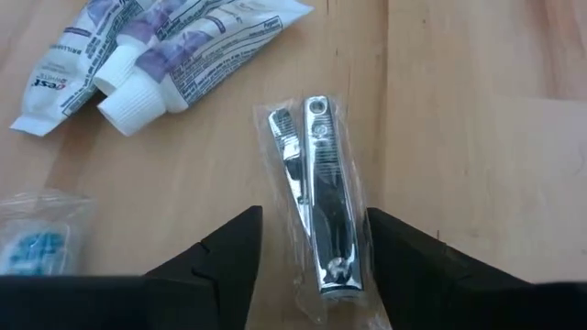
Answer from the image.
I want to point straight at the tubes at [175, 49]. In my camera view, up or down?
Answer: Up.
State whether the tubes at [175, 49] appears left or right of the gripper.
Answer: Left.
How far ahead, along the approach direction, is the tubes at [175, 49] from the gripper fingers?
Answer: 2.3 cm.
How much space is there between your fingertips and the wrapped nail clipper at [316, 215]?
Answer: 0.4 cm.
